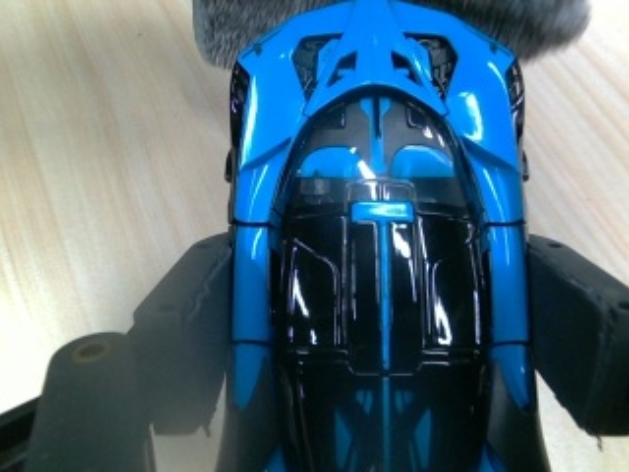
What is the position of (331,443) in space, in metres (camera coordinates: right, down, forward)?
(0.003, 0.037, 0.076)

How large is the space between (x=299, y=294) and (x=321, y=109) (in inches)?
1.41

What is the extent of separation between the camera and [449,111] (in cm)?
8.1

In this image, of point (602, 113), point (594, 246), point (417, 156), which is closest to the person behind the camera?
point (417, 156)

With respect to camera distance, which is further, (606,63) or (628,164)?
(606,63)

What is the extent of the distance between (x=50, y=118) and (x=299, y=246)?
191mm

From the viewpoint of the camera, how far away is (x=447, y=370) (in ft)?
0.247

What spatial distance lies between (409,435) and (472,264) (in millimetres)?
33

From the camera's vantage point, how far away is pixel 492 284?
78mm

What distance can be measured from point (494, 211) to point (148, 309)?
0.062m

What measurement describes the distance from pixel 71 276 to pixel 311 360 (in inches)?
5.70

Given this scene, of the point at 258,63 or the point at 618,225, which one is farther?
the point at 618,225

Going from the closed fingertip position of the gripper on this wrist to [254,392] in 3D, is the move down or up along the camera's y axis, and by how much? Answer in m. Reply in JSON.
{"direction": "down", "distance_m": 0.021}

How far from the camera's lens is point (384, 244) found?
0.252 ft

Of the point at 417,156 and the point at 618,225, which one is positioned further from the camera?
the point at 618,225

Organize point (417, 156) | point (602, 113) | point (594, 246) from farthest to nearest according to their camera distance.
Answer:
1. point (602, 113)
2. point (594, 246)
3. point (417, 156)

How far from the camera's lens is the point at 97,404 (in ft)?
0.170

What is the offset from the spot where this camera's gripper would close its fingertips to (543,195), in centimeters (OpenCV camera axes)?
(8.7, -2.4, 7.1)

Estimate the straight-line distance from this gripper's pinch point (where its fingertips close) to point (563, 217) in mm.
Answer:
116

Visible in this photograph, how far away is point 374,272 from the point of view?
7.7 cm

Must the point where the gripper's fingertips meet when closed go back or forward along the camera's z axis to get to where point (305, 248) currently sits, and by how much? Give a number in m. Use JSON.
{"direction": "back", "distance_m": 0.032}

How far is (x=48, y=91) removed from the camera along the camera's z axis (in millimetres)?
218

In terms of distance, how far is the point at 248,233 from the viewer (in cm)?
8.0

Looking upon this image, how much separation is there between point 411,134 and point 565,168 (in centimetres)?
14.4

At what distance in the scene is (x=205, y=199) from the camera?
0.627ft

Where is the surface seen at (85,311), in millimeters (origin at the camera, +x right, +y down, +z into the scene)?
(-92, 30, 176)

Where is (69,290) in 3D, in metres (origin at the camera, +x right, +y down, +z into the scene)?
(-0.100, 0.022, 0.179)
